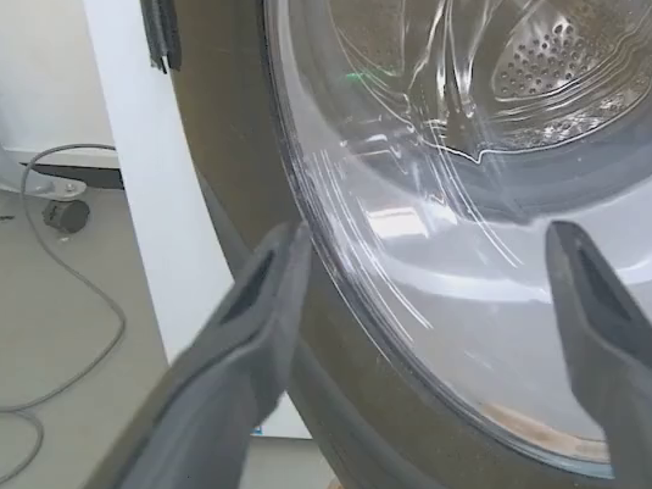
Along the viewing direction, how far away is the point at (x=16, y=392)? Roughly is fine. Depth: 79 cm.
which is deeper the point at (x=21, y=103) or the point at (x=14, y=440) The more distant is the point at (x=21, y=103).
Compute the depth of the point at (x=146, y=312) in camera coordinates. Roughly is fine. About 89 cm from the camera.
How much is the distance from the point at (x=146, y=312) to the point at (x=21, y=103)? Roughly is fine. They're about 48 cm apart.
